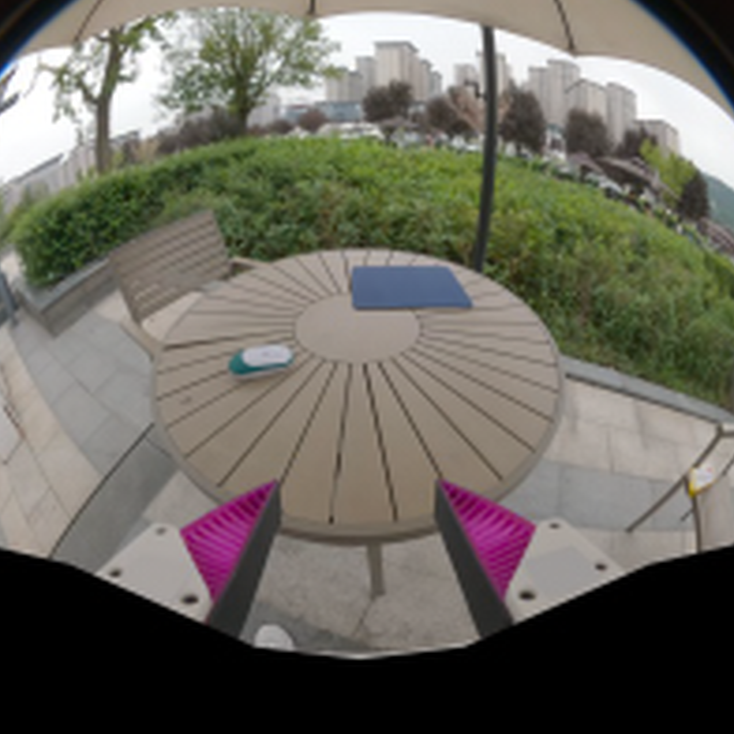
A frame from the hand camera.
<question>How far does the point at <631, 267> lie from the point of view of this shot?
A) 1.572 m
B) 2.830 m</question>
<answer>A) 1.572 m</answer>
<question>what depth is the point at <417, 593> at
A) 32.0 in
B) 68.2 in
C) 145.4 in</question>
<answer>A) 32.0 in</answer>
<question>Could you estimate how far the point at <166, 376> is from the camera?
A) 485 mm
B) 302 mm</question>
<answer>A) 485 mm</answer>
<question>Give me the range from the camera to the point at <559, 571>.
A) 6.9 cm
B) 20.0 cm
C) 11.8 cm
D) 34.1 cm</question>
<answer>A) 6.9 cm</answer>
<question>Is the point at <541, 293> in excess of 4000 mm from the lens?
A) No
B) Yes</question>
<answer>A) No</answer>
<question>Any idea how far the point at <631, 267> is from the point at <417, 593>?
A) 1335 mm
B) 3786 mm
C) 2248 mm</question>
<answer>C) 2248 mm</answer>
